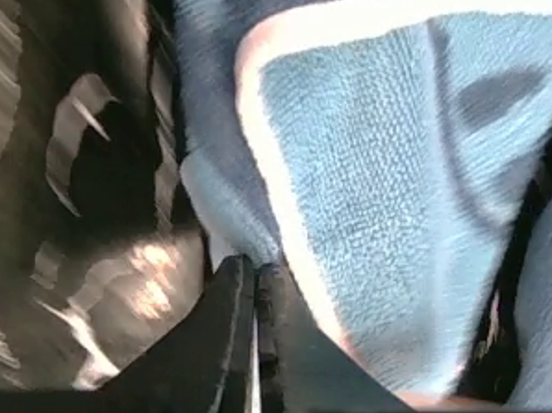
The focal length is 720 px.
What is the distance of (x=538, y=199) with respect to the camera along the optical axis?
0.179 m

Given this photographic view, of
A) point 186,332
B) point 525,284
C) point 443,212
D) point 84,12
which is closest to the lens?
point 186,332

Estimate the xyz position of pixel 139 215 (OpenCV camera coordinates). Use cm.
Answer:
(-3.0, 0.2, 15.7)

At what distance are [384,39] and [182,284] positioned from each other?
0.235ft

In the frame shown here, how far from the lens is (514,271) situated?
187 mm

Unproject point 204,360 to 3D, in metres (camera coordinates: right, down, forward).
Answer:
(-0.009, 0.020, 0.095)

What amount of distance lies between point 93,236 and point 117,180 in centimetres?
1.4

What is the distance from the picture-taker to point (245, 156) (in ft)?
0.461

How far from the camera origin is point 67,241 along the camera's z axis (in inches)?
6.07

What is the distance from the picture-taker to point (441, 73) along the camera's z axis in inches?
5.80

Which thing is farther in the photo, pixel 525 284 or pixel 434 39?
pixel 525 284

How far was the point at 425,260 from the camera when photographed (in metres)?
0.162

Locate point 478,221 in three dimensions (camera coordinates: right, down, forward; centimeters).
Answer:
(4.7, 0.3, 16.7)

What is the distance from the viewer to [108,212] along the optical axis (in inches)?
6.08

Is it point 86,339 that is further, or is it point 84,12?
point 86,339

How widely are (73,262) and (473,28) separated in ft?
0.319

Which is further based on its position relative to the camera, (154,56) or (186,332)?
(154,56)

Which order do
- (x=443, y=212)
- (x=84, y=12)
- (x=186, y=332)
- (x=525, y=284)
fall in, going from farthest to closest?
(x=525, y=284)
(x=443, y=212)
(x=84, y=12)
(x=186, y=332)

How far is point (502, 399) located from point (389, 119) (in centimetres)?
10.0

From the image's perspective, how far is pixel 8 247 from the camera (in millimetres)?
150

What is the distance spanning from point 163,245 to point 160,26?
0.158ft

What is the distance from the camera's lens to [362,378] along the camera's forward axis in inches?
3.53

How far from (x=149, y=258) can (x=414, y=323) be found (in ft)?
0.204
